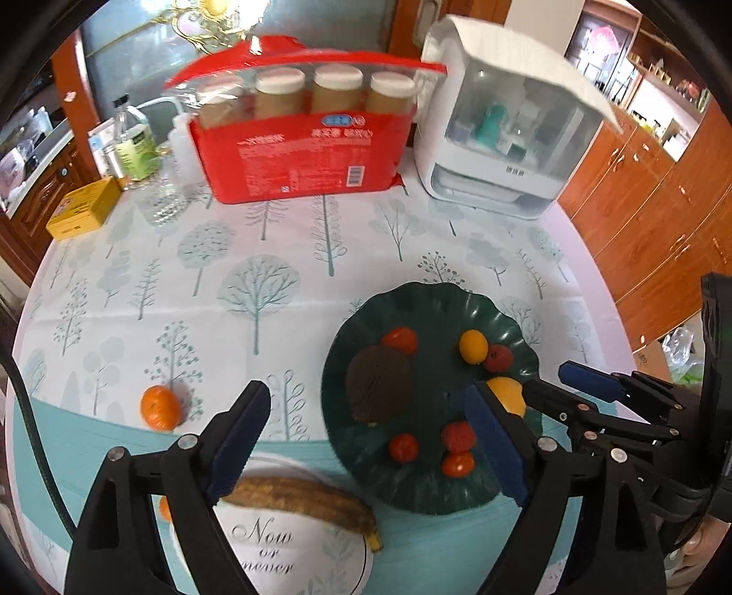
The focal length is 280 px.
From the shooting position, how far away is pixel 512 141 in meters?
0.311

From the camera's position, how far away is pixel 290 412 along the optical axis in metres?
0.252

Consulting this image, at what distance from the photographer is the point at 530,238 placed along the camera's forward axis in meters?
0.418

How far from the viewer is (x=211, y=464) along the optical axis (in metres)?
0.063

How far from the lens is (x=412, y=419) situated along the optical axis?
0.255 metres

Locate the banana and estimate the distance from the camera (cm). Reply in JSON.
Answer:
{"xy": [302, 501], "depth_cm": 18.7}

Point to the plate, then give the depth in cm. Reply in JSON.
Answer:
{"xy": [412, 494], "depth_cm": 21.1}

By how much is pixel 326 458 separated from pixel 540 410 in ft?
0.620

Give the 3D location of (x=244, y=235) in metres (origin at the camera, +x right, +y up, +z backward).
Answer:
(-0.160, 0.099, -0.344)

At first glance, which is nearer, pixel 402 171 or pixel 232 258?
pixel 232 258

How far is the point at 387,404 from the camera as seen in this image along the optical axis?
222 millimetres

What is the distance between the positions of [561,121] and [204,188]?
1.875 feet

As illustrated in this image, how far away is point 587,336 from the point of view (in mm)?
338

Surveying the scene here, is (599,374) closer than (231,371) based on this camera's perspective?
Yes

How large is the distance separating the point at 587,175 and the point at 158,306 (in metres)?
2.300

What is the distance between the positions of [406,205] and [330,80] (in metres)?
0.221

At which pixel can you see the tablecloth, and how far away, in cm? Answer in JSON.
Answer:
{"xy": [320, 284], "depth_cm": 32.3}

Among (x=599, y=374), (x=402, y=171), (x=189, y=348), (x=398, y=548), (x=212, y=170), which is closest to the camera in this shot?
(x=599, y=374)

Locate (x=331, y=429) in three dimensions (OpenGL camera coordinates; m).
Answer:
(-0.028, -0.102, -0.225)

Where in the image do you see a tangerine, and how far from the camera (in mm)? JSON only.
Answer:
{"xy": [160, 408], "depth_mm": 201}

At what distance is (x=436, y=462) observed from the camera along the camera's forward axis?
237mm
